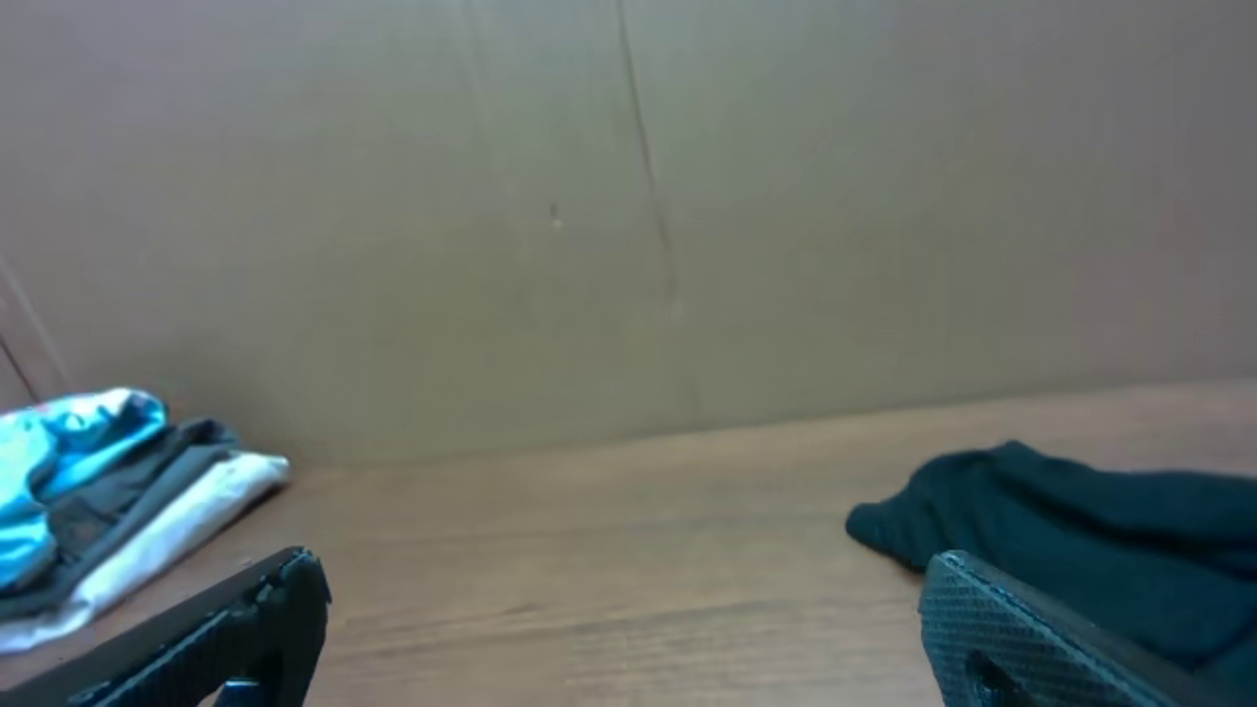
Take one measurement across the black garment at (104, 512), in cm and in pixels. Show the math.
Physical span ≈ 6.4 cm
Edges: (81, 487), (129, 540)
Apparent span = √((129 - 81)² + (540 - 487)²) = 72 px
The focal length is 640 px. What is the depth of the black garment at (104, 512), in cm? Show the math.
Depth = focal length × physical span / apparent span = 640 × 6.4 / 72 = 56.9 cm
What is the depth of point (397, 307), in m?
0.687
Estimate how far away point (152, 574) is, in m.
0.606
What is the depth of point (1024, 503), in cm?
39.1
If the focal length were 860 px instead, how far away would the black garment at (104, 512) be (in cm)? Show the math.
Depth = focal length × physical span / apparent span = 860 × 6.4 / 72 = 76.4 cm
